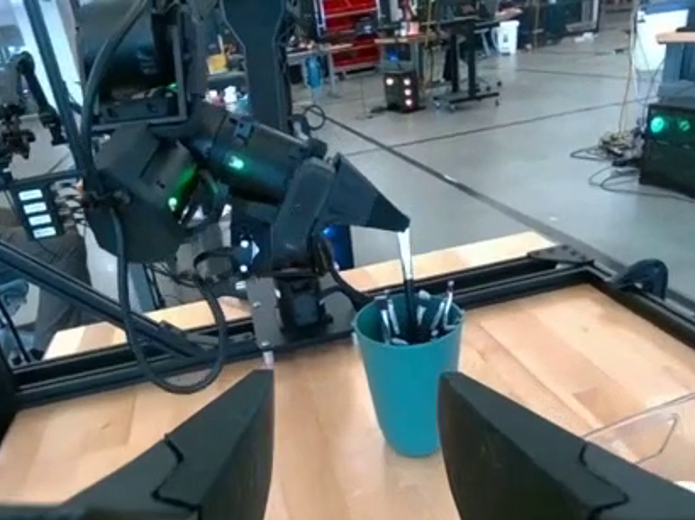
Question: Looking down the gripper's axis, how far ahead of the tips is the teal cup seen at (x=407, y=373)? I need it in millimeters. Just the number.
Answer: 279

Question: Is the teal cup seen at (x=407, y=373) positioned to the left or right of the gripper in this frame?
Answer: right

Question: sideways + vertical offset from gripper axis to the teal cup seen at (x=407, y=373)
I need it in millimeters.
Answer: right 63, down 144

